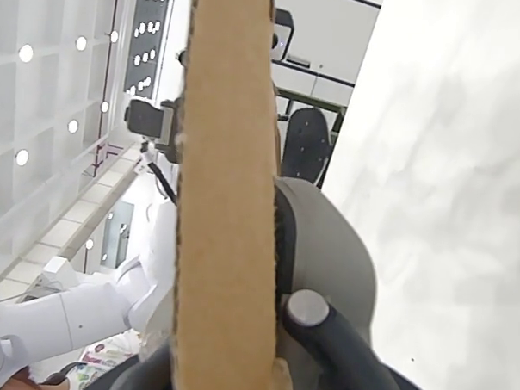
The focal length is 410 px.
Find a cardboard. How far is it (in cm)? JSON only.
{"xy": [232, 385], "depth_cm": 7.3}
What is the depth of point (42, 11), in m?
5.25
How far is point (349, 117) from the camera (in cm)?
63.5
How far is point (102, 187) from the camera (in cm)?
641.9
